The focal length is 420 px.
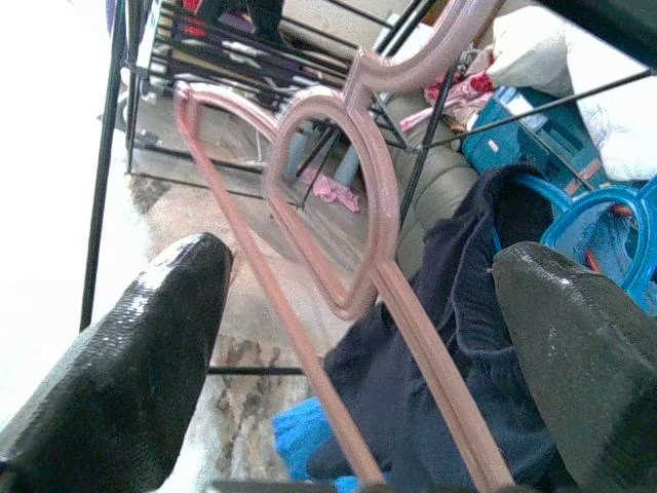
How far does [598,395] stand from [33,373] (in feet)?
2.844

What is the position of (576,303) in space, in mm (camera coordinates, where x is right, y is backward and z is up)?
(44, -72, -10)

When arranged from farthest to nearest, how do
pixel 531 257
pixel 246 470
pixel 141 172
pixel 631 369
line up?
pixel 141 172
pixel 246 470
pixel 531 257
pixel 631 369

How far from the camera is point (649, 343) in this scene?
0.062 m

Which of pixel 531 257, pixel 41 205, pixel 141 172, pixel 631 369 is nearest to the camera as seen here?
pixel 631 369

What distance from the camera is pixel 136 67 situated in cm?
59.4

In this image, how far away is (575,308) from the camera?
7.2cm

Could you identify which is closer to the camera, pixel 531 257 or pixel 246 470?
pixel 531 257

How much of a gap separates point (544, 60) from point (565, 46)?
4.2 centimetres

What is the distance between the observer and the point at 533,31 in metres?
0.874

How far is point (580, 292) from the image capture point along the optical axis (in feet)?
0.240

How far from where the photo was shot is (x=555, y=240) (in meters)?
0.288

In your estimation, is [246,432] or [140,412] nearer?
[140,412]

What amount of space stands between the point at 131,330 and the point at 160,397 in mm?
13

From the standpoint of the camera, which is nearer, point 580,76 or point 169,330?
point 169,330

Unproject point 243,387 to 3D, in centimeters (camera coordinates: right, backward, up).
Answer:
(-16.7, -84.4, -29.1)

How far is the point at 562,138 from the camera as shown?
890mm

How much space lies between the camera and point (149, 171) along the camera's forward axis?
1.173m

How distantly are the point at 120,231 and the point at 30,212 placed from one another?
0.187 meters

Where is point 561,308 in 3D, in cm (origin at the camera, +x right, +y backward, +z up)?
(4.3, -7.6, -1.2)

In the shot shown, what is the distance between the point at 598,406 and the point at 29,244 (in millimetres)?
1051

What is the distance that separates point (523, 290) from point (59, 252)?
101.1 cm

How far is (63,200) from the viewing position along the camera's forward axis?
0.992m
